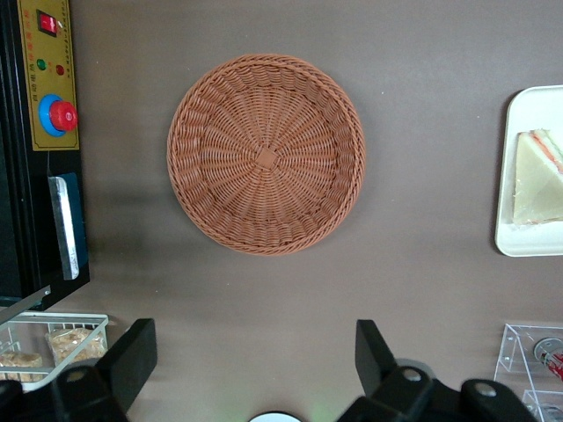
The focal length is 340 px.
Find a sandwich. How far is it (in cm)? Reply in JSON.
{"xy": [537, 178], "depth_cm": 50.0}
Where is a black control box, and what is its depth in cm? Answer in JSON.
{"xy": [51, 97], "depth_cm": 46.9}
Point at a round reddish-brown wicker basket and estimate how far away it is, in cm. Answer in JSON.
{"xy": [265, 165], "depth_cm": 54.3}
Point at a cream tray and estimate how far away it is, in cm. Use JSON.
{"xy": [529, 242], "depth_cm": 56.0}
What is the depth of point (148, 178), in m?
0.575
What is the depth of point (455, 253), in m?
0.577
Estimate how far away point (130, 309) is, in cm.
64.1
